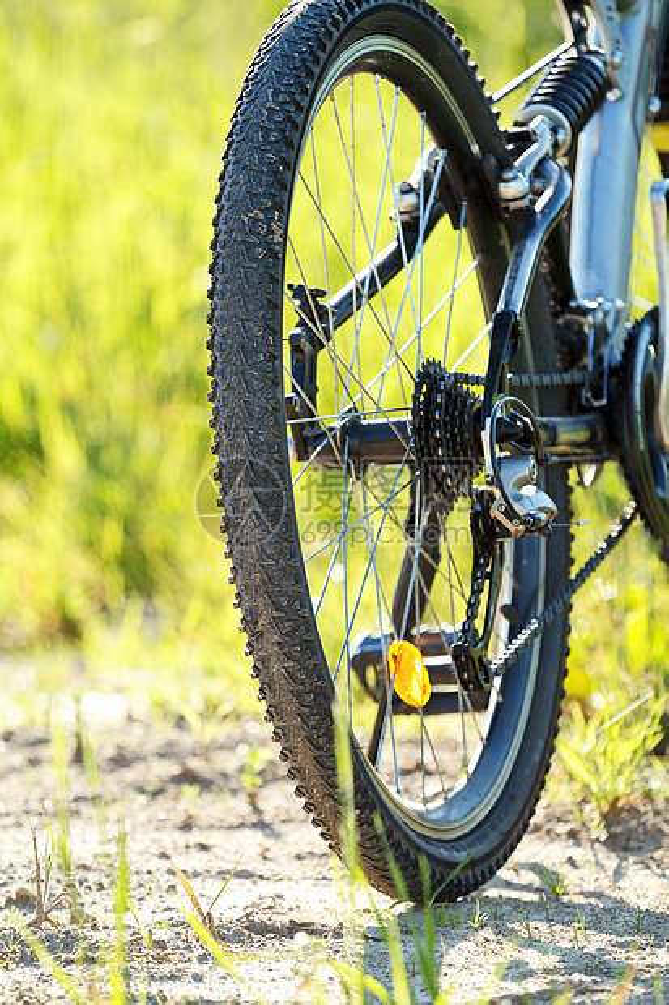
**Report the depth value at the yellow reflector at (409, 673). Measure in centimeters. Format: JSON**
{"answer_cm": 135}

